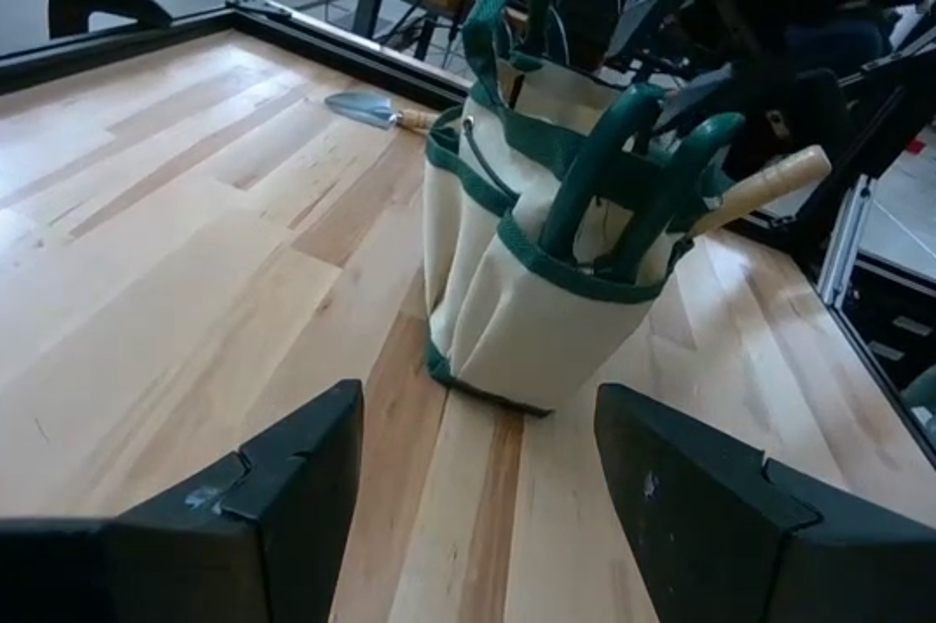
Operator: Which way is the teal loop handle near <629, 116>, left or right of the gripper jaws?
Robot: That's right.
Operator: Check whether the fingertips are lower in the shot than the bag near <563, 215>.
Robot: Yes.
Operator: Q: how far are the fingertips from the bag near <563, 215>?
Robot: About 13.4 cm.
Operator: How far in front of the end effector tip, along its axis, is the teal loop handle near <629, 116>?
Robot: 10.7 cm ahead.
